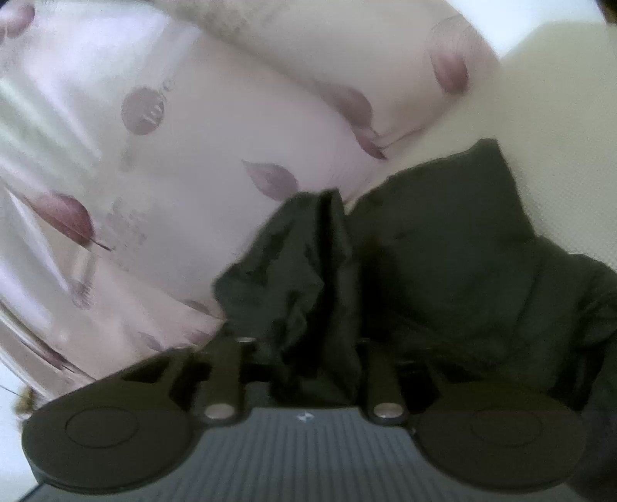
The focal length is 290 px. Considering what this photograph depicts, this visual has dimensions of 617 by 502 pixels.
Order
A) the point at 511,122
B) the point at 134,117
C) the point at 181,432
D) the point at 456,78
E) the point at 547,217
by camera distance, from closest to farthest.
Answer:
the point at 181,432 < the point at 547,217 < the point at 511,122 < the point at 456,78 < the point at 134,117

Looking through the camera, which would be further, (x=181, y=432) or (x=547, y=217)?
(x=547, y=217)

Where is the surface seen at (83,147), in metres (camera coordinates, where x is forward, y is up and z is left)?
(0.319, 0.177, 0.348)

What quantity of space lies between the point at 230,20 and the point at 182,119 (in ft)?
0.531

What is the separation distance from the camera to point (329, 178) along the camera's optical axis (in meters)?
0.387

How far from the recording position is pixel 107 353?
588 mm

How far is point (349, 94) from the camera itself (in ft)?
0.935

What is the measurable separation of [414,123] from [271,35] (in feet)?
0.655

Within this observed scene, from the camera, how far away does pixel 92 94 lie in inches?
11.18

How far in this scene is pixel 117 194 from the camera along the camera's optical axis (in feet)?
1.204

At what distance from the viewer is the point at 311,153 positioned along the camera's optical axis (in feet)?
1.203

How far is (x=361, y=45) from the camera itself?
0.241 meters

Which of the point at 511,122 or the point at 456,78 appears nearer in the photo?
the point at 511,122

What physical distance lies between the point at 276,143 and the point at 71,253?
502 mm

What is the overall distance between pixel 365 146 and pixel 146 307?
1.748 feet

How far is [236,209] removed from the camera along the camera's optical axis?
414 millimetres

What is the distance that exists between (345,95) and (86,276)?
0.618 m

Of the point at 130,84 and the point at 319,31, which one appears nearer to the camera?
the point at 319,31

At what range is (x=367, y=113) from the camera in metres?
0.307

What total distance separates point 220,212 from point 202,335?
0.316m

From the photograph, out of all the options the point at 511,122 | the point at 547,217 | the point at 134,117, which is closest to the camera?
the point at 547,217

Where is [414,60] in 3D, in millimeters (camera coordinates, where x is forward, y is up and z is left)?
(257, 233, -122)

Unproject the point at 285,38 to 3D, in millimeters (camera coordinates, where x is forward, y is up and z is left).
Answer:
(230, 230, 24)
